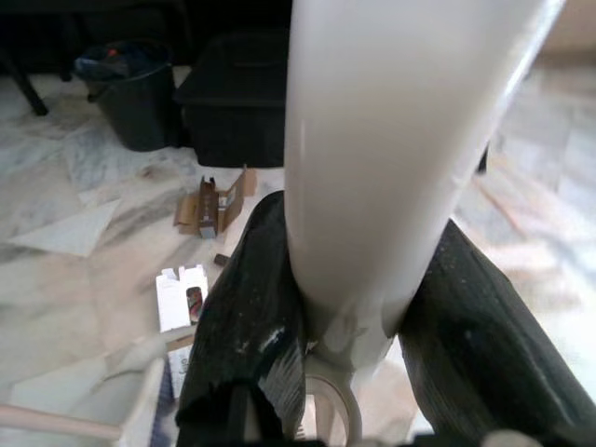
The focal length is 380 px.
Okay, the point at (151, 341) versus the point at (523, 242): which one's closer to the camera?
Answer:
The point at (151, 341).
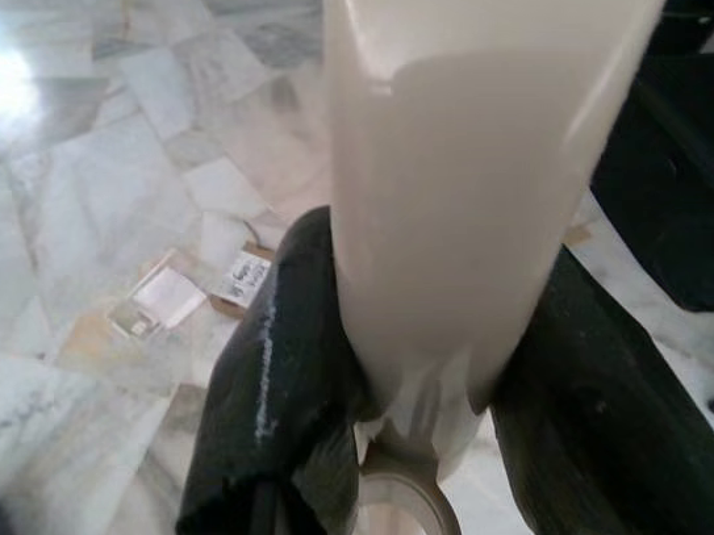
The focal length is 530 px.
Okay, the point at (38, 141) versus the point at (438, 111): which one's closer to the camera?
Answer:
The point at (438, 111).
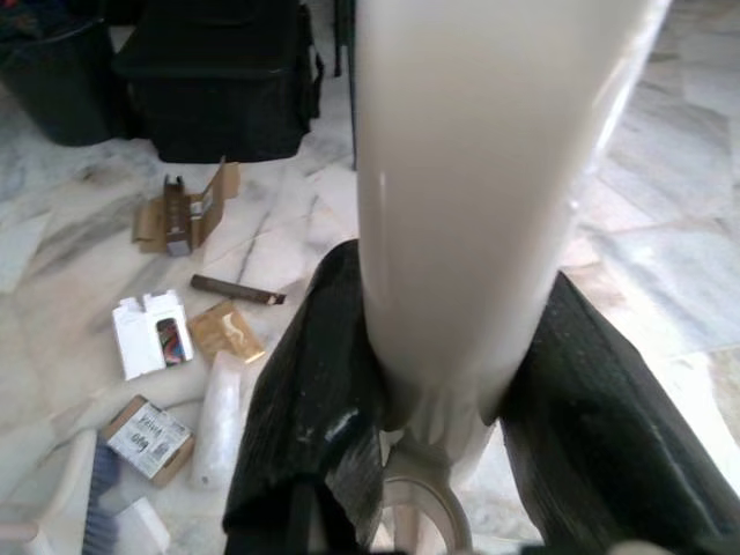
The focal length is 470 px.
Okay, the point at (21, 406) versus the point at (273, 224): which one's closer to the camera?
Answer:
The point at (21, 406).
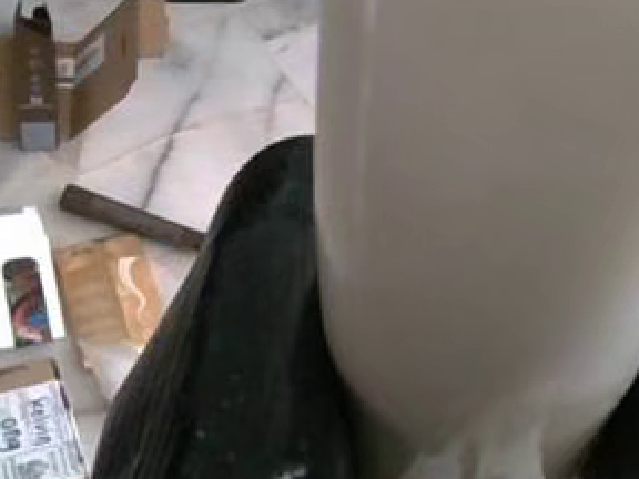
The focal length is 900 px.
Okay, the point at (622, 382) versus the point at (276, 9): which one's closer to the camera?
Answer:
The point at (622, 382).
